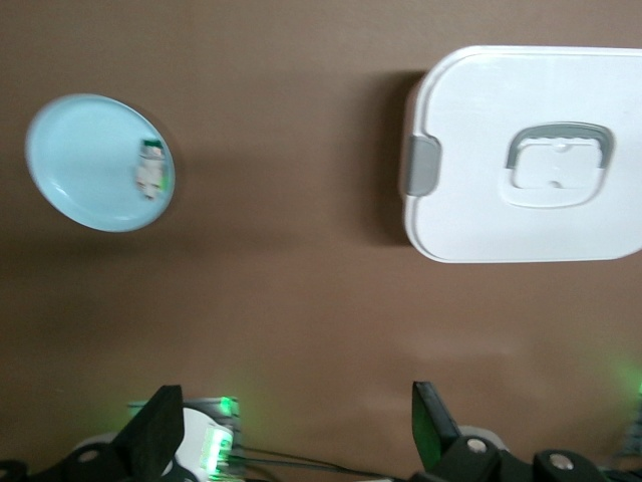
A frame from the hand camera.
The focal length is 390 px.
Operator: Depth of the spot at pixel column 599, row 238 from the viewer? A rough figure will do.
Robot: 48 cm.
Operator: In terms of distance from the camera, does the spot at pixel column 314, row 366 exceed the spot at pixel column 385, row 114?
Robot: Yes.
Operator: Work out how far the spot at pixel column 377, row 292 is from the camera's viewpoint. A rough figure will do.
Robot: 66 cm.
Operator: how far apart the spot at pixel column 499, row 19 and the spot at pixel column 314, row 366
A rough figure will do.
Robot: 61 cm.
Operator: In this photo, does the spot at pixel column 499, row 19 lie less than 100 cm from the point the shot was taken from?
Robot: Yes.
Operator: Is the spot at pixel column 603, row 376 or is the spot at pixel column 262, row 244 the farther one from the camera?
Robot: The spot at pixel column 603, row 376.
